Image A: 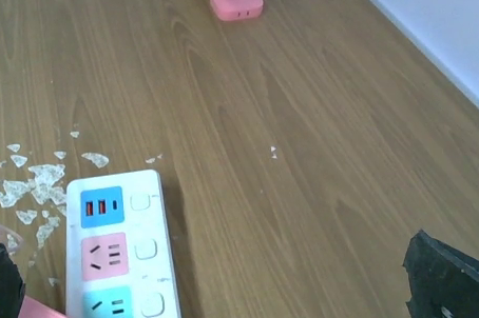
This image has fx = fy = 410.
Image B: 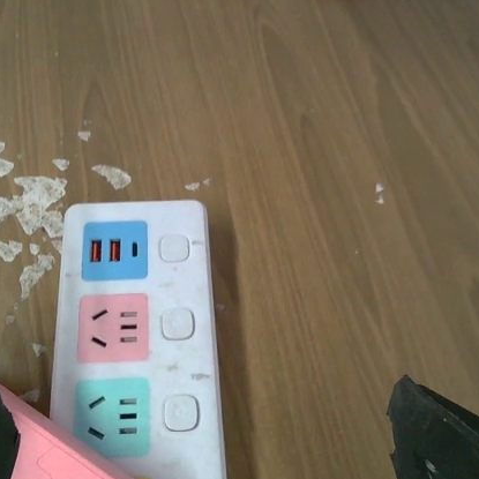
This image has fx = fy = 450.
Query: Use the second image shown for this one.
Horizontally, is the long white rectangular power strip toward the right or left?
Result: left
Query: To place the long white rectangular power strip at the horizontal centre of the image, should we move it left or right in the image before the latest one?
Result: right
